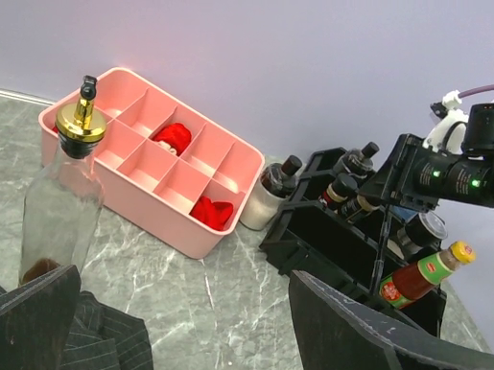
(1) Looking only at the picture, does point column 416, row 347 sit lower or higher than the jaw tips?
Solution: Point column 416, row 347 is lower in the picture.
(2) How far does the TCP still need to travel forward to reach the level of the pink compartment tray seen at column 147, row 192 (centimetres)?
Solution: The pink compartment tray seen at column 147, row 192: 27.6 cm.
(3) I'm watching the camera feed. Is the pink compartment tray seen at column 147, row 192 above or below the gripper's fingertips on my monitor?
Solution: The pink compartment tray seen at column 147, row 192 appears above the gripper's fingertips in the frame.
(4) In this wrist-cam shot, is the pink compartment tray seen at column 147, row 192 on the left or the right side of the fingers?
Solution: Going by the photo, left.
